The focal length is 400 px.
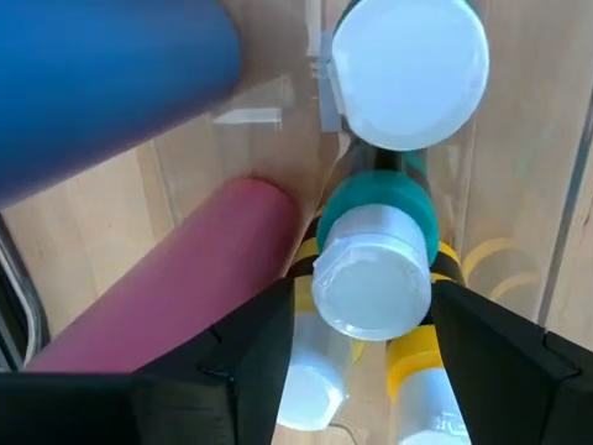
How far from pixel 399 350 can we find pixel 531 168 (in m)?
0.098

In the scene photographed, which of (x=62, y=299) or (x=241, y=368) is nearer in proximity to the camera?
(x=241, y=368)

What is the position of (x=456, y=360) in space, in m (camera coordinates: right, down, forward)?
(0.036, 0.031, 0.087)

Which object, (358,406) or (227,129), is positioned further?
(358,406)

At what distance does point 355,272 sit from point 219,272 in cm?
5.7

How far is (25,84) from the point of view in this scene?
0.072 metres

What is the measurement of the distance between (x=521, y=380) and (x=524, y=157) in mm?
126

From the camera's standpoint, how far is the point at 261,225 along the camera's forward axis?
0.159 meters

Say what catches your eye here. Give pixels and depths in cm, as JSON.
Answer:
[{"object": "pink bottle", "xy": [174, 310], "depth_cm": 10.9}, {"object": "small green bottle", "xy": [373, 210], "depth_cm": 9.2}]

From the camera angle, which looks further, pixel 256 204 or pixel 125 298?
pixel 256 204

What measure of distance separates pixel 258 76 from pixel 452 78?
12.3 cm

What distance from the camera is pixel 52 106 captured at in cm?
7.8

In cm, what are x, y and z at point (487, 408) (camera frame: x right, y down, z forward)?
(3.7, 3.6, 7.4)

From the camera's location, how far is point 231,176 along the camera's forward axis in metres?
0.197

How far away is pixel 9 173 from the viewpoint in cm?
7.4

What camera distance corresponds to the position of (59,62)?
79 millimetres

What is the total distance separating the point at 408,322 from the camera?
85mm

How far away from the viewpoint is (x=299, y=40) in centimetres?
16.2
